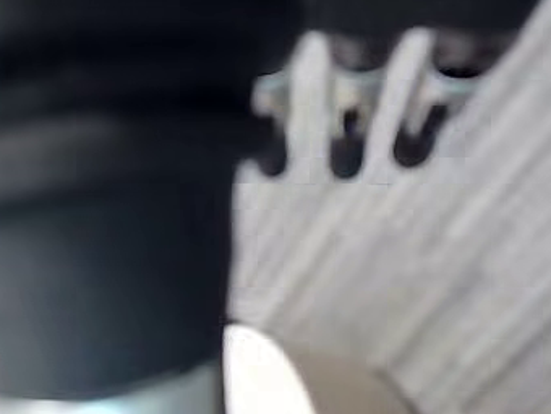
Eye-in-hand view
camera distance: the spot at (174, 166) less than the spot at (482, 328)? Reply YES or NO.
YES.

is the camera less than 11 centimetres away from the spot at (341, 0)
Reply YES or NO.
YES.

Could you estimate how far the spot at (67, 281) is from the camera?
4.8 centimetres.

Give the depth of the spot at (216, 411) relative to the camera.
5.8 centimetres.

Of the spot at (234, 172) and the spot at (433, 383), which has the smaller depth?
The spot at (234, 172).

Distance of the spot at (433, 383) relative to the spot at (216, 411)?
74.7 centimetres.

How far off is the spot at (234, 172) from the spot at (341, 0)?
3.6 centimetres.

